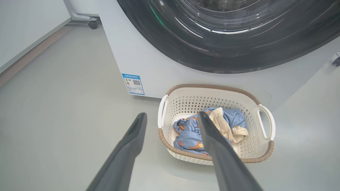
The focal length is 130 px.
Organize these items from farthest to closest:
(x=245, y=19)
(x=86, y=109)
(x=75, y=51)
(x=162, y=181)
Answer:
(x=75, y=51) > (x=86, y=109) > (x=162, y=181) > (x=245, y=19)

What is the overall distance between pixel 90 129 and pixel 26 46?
70.1cm

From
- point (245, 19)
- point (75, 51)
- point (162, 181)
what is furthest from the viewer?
point (75, 51)

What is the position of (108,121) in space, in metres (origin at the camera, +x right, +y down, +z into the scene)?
(-0.212, 0.103, 0.450)

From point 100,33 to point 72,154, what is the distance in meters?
0.732

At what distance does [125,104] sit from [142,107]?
0.067m

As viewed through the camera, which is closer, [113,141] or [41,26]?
[113,141]

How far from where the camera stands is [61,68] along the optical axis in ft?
2.038

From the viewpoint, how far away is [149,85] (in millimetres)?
428

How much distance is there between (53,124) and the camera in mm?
434

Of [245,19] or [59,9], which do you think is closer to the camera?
[245,19]

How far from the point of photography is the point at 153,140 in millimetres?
411

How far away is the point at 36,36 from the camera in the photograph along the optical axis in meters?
0.704

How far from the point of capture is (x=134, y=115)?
464mm

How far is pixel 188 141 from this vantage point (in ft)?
1.076

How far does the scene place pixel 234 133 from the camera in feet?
1.215

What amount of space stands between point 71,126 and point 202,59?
1.541ft

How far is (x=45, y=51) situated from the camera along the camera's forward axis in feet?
2.319

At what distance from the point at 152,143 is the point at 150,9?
1.165ft

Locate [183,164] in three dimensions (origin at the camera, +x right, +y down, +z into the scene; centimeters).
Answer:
(3.9, 21.0, 37.1)

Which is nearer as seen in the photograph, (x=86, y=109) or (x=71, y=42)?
(x=86, y=109)

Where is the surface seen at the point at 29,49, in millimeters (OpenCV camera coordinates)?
(-793, -241, 691)

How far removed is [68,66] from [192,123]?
2.189 ft
